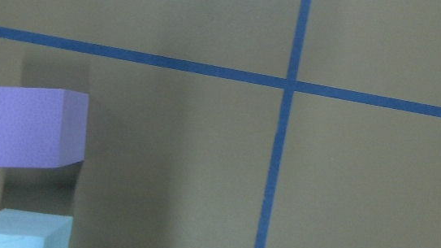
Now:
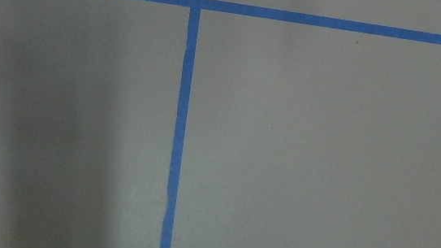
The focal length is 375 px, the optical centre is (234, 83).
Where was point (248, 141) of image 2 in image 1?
[337, 227]
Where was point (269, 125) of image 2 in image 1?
[358, 211]
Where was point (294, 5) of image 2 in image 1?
[385, 89]
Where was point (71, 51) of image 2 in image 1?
[170, 128]
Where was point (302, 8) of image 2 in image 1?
[393, 93]
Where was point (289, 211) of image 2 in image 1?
out of view
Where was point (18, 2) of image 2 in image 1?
[124, 79]
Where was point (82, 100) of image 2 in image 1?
[176, 176]
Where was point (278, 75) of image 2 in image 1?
[369, 159]
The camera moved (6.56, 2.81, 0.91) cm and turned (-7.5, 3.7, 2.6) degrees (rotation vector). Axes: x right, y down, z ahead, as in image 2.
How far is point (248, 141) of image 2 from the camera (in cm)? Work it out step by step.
In image 1: (337, 227)
Lens distortion: small
With the camera's turn undone = (337, 227) rotated by (7.5, -3.7, -2.6) degrees = (313, 167)
Disparity in x = 313 − 248 = 65 px
Pixels from centre = 313 − 234 = 79 px
Depth = (focal length × move right − pixels from centre × move ahead) ÷ disparity = (375 × 6.56 − 79 × 0.91) ÷ 65 = (2460 − 71.89) ÷ 65 = 2388.11 ÷ 65 = 36.7 cm
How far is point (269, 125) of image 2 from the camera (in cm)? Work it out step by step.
In image 1: (358, 211)
Lens distortion: small
With the camera's turn undone = (358, 211) rotated by (7.5, -3.7, -2.6) degrees = (332, 152)
Disparity in x = 332 − 269 = 63 px
Pixels from centre = 332 − 234 = 98 px
Depth = (focal length × move right − pixels from centre × move ahead) ÷ disparity = (375 × 6.56 − 98 × 0.91) ÷ 63 = (2460 − 89.18) ÷ 63 = 2370.82 ÷ 63 = 37.6 cm
